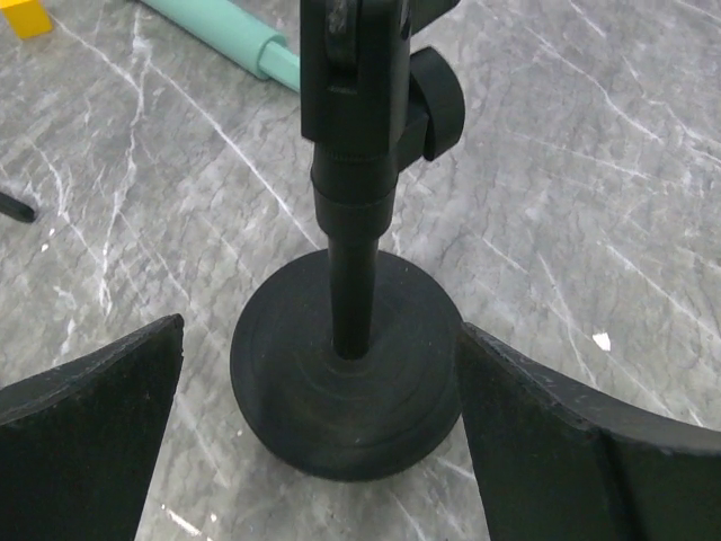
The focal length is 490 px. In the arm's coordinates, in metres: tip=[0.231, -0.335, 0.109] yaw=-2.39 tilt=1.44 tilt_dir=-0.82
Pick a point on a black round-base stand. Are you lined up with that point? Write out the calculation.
Black round-base stand: pixel (349, 417)
Where the gripper would land if it went straight down: (326, 404)
Error right in the picture ≈ 0.011 m
Error up in the picture ≈ -0.006 m
Picture right, in the arm's axes = (cos(yaw), sin(yaw)) = (cos(-2.39), sin(-2.39)) = (-0.731, -0.683)
Picture up, in the arm's axes = (-sin(yaw), cos(yaw)) = (0.683, -0.731)
Move = error right × picture right + error up × picture up = 0.011 × (-0.731, -0.683) + (-0.006) × (0.683, -0.731) = (-0.012, -0.003) m
New position = tip + move = (0.231, -0.335) + (-0.012, -0.003) = (0.219, -0.338) m
Length of the move = √((-0.012)² + (-0.003)²) = 0.012 m
Lined up (within 0.02 m)? 0.012 < 0.02, so yes
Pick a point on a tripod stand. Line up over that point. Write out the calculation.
Tripod stand: pixel (349, 321)
Where the gripper would land if it went straight down: (326, 404)
Error right in the picture ≈ 0.011 m
Error up in the picture ≈ 0.020 m
Picture right, in the arm's axes = (cos(yaw), sin(yaw)) = (cos(-2.39), sin(-2.39)) = (-0.731, -0.683)
Picture up, in the arm's axes = (-sin(yaw), cos(yaw)) = (0.683, -0.731)
Move = error right × picture right + error up × picture up = 0.011 × (-0.731, -0.683) + 0.020 × (0.683, -0.731) = (0.006, -0.022) m
New position = tip + move = (0.231, -0.335) + (0.006, -0.022) = (0.237, -0.357) m
Length of the move = √(0.006² + (-0.022)²) = 0.023 m
Lined up to begin with (within 0.02 m)? 0.023 ≥ 0.02, so no
